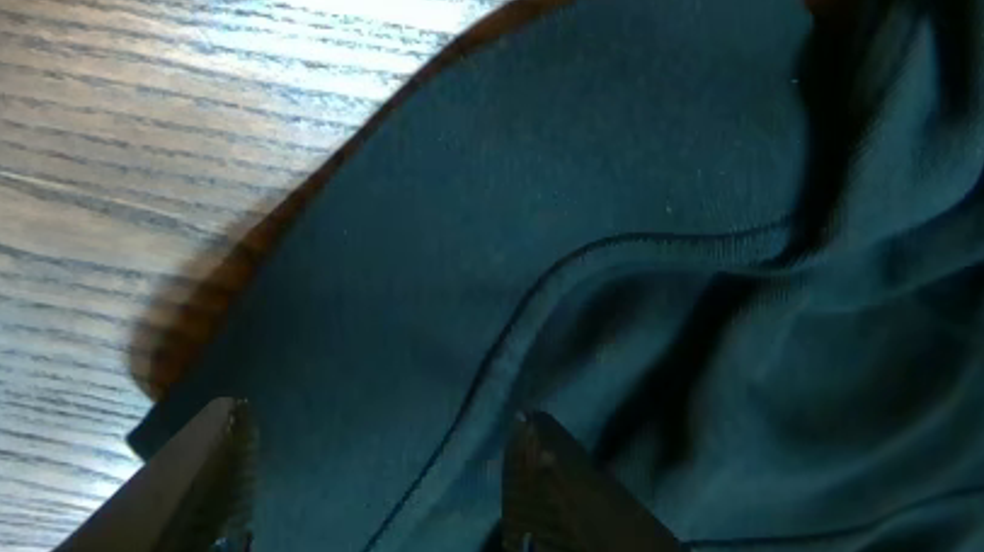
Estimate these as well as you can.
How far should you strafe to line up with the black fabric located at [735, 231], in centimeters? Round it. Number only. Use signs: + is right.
+8
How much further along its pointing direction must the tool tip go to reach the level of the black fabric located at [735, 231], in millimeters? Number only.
81
